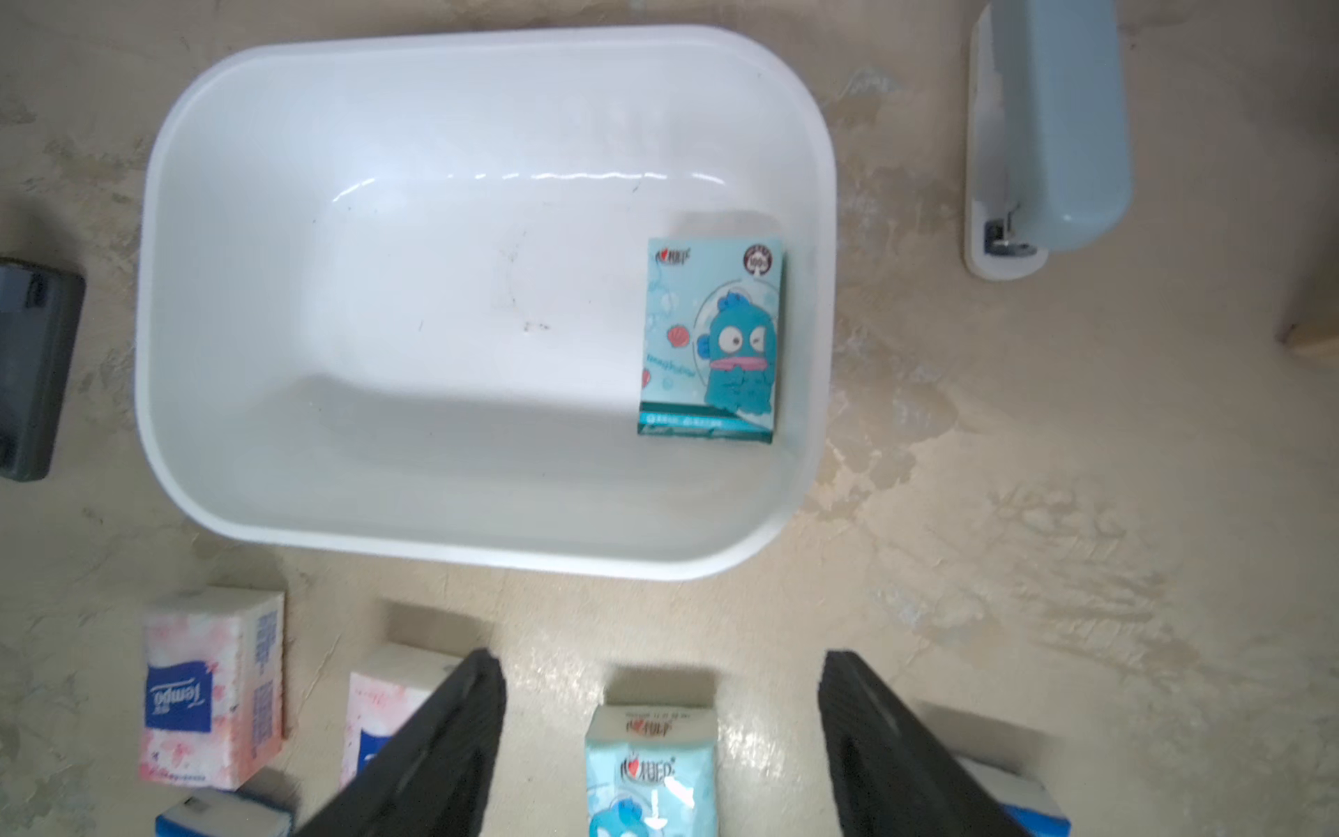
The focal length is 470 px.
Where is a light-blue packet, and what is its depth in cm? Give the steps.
Pixel: (648, 745)
Opposite edges: (587, 771), (714, 771)
Size in the image = 714 - 587 = 127 px
Real size ≈ 5.1 cm
Distance from the camera = focal length · real size / size in the image = 470 · 5.1 / 127 = 18.9 cm
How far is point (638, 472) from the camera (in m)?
0.21
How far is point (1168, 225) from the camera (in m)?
0.19
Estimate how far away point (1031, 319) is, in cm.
19.9
